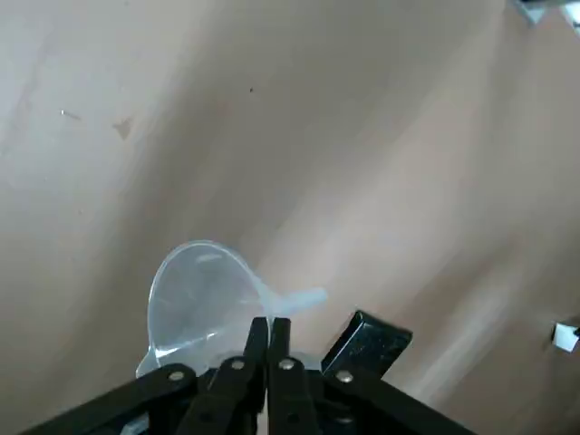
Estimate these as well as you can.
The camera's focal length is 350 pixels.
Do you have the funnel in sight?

Yep.

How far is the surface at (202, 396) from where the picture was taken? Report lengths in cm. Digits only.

8.8

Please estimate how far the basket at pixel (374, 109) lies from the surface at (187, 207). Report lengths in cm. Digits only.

Not found.

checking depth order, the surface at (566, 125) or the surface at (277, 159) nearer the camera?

surface at (277, 159)

